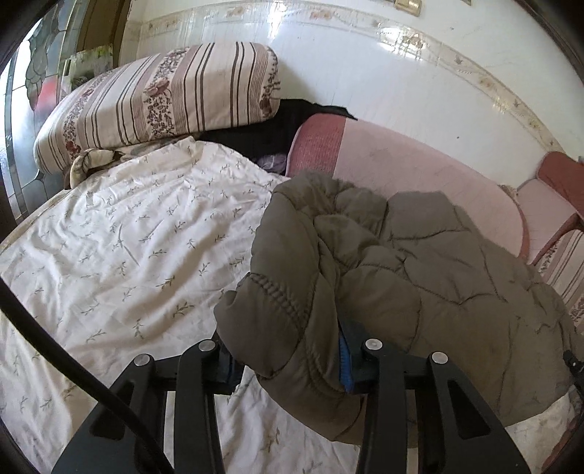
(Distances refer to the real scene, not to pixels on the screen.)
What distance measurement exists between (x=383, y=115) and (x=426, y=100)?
16.8 centimetres

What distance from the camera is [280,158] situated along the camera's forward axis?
0.518 metres

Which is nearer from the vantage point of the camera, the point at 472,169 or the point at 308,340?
the point at 308,340

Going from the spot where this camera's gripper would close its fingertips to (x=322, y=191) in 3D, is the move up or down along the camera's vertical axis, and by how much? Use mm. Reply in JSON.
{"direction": "up", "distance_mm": 91}

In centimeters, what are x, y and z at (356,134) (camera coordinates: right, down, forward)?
(14.6, -24.7, 44.9)

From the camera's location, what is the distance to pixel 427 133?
581mm

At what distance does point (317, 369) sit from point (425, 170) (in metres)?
0.505

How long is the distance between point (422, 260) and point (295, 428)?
195 millimetres

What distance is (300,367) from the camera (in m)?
0.078

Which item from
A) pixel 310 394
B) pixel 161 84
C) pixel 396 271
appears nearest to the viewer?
pixel 310 394

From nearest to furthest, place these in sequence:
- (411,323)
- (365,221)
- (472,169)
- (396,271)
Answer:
(411,323) → (396,271) → (365,221) → (472,169)

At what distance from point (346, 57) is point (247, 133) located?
0.416 metres

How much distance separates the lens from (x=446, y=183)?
0.422 m

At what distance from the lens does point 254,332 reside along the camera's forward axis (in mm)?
77

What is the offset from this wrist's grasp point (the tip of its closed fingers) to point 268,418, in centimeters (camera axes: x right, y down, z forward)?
(-2.0, 12.2, 2.6)

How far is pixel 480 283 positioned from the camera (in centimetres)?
16.1

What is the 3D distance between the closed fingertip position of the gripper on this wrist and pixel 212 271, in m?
0.173

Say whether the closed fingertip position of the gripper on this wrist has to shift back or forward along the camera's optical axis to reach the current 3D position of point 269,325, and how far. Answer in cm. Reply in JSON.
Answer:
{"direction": "back", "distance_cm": 5.1}

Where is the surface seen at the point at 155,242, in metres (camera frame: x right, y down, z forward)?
(-0.195, -0.003, 0.282)

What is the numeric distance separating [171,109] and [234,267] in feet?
1.246

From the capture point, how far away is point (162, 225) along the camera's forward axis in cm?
31.3

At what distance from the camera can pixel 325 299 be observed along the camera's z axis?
9.5cm

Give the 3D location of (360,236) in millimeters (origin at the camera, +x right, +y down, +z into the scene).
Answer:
(61, -7, 191)

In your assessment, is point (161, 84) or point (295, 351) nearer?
point (295, 351)

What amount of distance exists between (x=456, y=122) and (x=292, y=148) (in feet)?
1.923

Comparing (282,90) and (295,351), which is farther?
(282,90)

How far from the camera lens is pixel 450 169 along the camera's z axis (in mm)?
436
